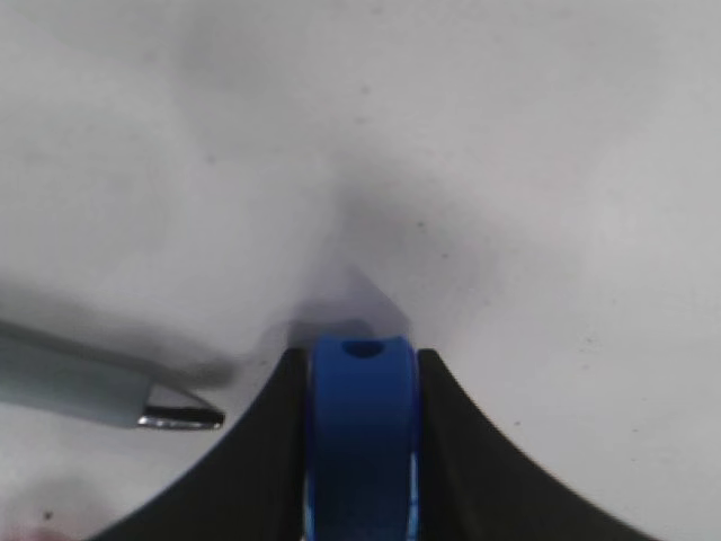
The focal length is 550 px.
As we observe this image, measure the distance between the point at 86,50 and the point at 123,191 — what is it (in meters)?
0.024

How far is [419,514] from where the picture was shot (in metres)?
0.095

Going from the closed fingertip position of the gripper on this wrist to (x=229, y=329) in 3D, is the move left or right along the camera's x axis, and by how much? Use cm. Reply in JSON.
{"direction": "left", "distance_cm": 2.7}

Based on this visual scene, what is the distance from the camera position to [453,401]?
9.3 cm

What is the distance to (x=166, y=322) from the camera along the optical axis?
0.366 ft

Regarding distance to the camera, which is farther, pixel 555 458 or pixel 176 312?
pixel 555 458

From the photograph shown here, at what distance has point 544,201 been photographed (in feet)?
0.395

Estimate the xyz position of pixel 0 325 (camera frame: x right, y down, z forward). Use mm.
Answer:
(-67, 14, 104)

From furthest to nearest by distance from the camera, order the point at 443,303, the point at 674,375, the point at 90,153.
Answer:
the point at 674,375 → the point at 443,303 → the point at 90,153

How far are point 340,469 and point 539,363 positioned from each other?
0.067m

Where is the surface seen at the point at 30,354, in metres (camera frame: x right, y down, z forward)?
(-0.060, 0.019, 0.101)

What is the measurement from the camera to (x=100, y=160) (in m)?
0.098

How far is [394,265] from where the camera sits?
118 millimetres

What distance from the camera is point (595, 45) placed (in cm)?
11.0

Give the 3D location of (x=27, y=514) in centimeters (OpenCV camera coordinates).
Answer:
(-7.3, 5.8, 12.1)

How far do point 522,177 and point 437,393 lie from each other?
5.0 centimetres

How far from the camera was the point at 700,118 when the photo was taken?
0.121m

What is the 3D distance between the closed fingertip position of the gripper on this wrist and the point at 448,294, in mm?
26

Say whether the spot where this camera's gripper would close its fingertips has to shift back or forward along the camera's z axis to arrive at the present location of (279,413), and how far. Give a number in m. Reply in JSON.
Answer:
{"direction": "back", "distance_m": 0.031}

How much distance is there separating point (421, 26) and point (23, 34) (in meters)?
0.066

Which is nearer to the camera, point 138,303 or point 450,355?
point 138,303

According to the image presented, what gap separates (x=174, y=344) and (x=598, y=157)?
98mm

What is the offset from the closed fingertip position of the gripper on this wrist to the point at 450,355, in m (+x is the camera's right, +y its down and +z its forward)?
(0.022, -0.001, 0.009)

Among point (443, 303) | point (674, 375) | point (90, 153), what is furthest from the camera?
point (674, 375)

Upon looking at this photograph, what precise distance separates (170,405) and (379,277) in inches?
1.95

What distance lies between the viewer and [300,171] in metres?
0.106

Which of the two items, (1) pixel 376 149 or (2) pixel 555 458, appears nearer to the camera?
(1) pixel 376 149
